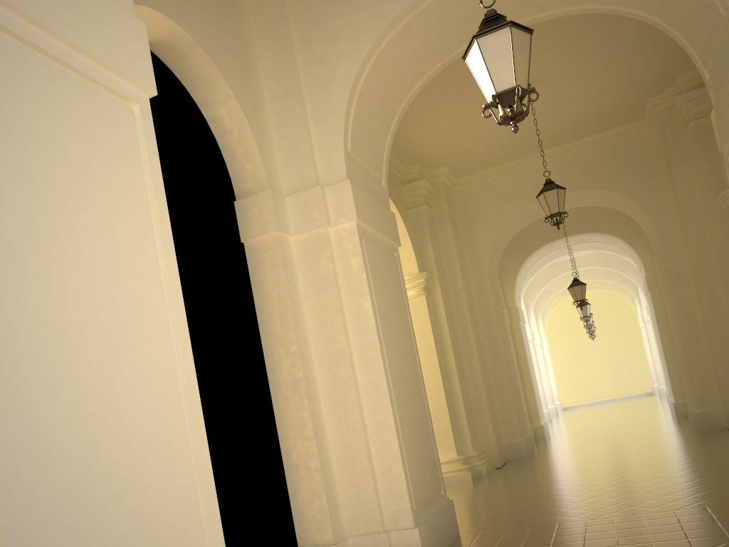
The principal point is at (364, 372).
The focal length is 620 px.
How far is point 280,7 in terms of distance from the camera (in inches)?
259

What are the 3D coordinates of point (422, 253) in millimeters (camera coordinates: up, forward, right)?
(2500, 13091, 1218)

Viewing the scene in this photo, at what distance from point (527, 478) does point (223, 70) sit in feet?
26.5

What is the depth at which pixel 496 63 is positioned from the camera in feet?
13.7

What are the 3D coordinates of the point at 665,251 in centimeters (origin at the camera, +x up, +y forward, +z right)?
(253, 1300, 629)

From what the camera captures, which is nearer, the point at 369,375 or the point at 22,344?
the point at 22,344

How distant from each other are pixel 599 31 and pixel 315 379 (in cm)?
719

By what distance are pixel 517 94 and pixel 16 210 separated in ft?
10.4

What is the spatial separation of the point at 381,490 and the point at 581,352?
3525 centimetres

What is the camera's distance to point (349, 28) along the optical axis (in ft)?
21.0

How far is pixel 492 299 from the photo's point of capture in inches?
563

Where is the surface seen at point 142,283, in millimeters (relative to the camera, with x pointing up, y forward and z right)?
(450, 3119, -1113)

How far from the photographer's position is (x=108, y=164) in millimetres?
3066

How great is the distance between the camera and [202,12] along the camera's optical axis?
575 cm

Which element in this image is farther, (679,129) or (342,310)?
(679,129)

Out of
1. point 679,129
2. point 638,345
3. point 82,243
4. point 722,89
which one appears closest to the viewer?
point 82,243

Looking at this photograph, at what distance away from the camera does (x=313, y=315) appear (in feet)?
21.2

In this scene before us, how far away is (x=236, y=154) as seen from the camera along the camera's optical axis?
6.33 meters

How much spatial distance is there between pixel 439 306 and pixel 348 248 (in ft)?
22.2

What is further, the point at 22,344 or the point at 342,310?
the point at 342,310

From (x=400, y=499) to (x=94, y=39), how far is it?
15.1ft

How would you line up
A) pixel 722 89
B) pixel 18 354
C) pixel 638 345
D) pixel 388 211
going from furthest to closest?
pixel 638 345, pixel 388 211, pixel 722 89, pixel 18 354

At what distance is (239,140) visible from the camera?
6260mm
